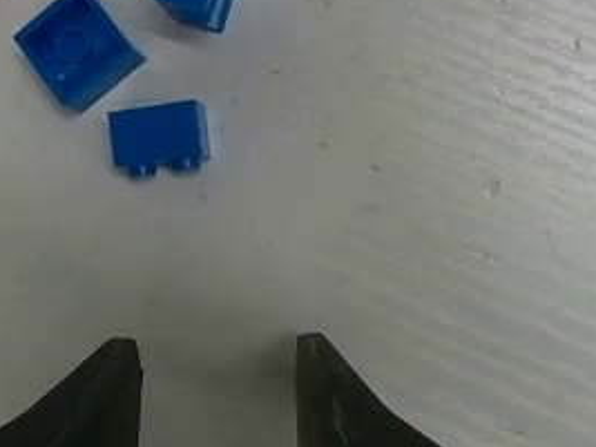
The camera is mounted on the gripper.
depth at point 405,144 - 15.3cm
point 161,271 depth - 15.7cm
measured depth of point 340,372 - 12.3cm
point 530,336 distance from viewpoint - 15.0cm
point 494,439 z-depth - 15.0cm
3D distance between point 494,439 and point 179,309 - 5.9cm
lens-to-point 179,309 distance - 15.7cm
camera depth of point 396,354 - 15.2cm
